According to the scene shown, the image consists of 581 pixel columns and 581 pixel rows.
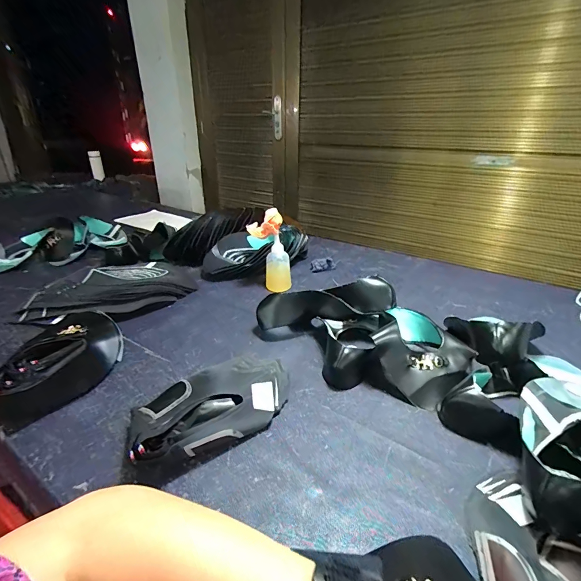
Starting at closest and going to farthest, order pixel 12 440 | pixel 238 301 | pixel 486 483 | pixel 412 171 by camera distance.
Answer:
pixel 486 483, pixel 12 440, pixel 238 301, pixel 412 171

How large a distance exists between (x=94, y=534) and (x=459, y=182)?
236.1cm

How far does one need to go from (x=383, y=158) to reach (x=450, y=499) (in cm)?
216.5

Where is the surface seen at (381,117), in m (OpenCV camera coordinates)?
(0.536, -1.023, 2.024)

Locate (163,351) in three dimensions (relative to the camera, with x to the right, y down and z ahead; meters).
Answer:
(-0.241, 0.116, 0.649)

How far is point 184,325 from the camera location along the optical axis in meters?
0.76

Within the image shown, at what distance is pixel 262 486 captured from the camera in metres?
0.42

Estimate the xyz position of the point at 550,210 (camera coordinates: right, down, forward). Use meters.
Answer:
(1.427, -0.438, 1.879)

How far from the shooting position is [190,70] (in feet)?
7.79

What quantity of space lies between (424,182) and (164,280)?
190.3cm

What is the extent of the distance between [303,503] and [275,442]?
0.09m

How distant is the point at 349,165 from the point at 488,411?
2.06 metres

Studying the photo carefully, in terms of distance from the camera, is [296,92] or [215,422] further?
[296,92]

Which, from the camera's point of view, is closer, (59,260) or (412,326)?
(412,326)

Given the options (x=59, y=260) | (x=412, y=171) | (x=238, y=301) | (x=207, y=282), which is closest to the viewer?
(x=238, y=301)

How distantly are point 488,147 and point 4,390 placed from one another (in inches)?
97.31

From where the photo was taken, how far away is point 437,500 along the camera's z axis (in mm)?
402

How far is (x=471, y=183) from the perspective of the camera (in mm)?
2046

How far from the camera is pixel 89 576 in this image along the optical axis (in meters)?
0.18

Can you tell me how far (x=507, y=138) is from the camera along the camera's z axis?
6.687 ft

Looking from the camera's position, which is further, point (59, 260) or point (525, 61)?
point (525, 61)

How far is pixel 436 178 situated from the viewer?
7.097ft

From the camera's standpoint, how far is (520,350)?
1.839 ft
